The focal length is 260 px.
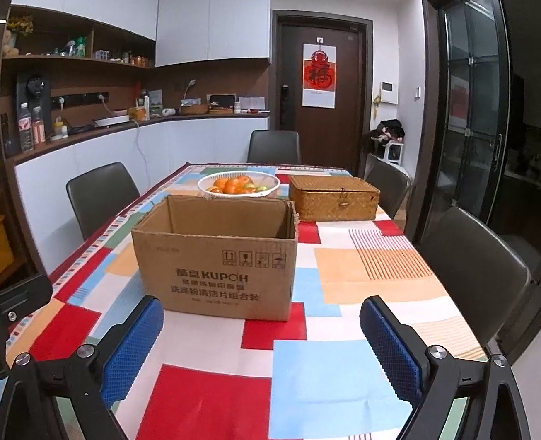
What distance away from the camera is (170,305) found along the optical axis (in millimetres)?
375

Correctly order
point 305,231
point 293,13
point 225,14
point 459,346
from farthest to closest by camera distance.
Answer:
point 293,13
point 225,14
point 305,231
point 459,346

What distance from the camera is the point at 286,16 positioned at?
72.35 inches

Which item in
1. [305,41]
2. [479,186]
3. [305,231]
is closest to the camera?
[305,231]

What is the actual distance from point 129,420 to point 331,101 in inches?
106.24

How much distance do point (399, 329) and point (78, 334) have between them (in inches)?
17.67

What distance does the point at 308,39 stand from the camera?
2.073m

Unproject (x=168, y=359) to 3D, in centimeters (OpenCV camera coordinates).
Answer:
(-14.2, 19.4, 29.9)

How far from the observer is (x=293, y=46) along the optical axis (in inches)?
83.29

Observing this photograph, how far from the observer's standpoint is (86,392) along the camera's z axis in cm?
4.7

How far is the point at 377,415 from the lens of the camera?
0.224 meters

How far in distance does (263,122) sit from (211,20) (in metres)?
1.054

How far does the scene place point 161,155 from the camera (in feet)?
6.416

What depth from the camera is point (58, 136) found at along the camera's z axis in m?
1.069

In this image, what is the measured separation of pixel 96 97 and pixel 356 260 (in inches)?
82.00

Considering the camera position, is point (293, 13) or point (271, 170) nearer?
point (271, 170)

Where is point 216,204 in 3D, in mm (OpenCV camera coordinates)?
(-95, -28, 449)

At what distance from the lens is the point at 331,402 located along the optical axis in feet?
0.822

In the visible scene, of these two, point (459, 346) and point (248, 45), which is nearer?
point (459, 346)

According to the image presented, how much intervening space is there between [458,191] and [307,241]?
4.867ft

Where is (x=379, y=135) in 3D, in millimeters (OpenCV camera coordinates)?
(998, -768, 2097)

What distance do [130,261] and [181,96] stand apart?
2.186 meters

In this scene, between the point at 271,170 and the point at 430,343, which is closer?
the point at 430,343
